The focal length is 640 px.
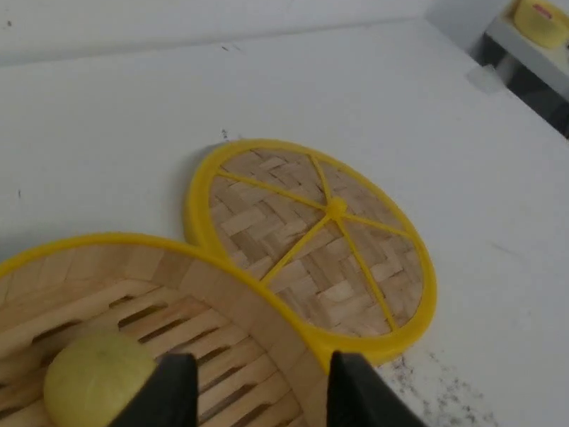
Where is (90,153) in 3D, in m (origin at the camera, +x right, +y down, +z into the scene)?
(-0.151, -0.047, 0.490)

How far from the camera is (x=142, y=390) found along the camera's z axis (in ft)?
0.31

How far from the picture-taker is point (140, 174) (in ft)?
1.64

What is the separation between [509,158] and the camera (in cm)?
82.1

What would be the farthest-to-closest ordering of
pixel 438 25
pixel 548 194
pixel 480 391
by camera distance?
pixel 438 25 → pixel 548 194 → pixel 480 391

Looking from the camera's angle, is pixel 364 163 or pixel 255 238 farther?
pixel 364 163

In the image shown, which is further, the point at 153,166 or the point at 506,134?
the point at 506,134

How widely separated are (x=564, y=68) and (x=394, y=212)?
632 millimetres

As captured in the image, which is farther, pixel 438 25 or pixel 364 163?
pixel 438 25

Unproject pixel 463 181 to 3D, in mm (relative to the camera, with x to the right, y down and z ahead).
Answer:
(198, -35, 728)

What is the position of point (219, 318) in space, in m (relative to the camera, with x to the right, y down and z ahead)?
(-0.041, 0.066, 0.399)

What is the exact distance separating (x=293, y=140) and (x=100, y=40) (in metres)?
0.21

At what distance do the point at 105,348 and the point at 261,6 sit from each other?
1.715 feet

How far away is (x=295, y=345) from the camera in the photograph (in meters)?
0.38

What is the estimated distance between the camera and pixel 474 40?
117.3 cm

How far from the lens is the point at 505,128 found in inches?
34.75

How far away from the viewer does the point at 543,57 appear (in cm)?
106.3

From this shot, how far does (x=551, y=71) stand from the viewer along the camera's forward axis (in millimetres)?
1052

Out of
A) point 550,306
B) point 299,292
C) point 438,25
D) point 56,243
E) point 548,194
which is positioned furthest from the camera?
point 438,25

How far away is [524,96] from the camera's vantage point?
1132mm

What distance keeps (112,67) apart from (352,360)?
0.52m

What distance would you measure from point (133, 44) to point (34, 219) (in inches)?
10.90

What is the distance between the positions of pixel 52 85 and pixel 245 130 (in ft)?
0.59
